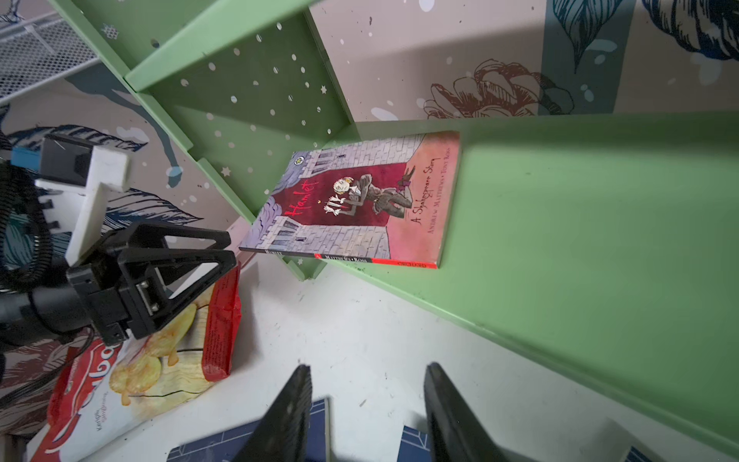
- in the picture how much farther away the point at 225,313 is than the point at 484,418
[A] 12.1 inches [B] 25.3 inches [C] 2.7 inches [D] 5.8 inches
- [D] 5.8 inches
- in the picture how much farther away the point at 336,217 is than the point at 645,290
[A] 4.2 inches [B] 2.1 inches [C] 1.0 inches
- [A] 4.2 inches
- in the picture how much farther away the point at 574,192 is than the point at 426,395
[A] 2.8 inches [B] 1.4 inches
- [A] 2.8 inches
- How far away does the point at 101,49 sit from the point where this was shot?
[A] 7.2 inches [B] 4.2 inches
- [A] 7.2 inches
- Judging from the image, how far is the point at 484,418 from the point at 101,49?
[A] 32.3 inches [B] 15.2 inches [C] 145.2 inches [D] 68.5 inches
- [B] 15.2 inches
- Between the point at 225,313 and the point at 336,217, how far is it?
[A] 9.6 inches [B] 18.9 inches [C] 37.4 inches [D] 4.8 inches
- [A] 9.6 inches
